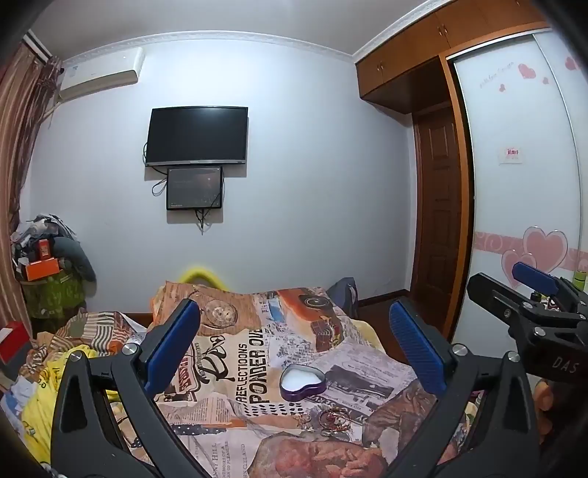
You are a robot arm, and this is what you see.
| farther of the point at (212,400) and the point at (261,52) | point at (261,52) |
| the point at (356,243) camera distance (m) | 2.0 |
| the point at (339,289) distance from viewpoint (m) | 1.7 |
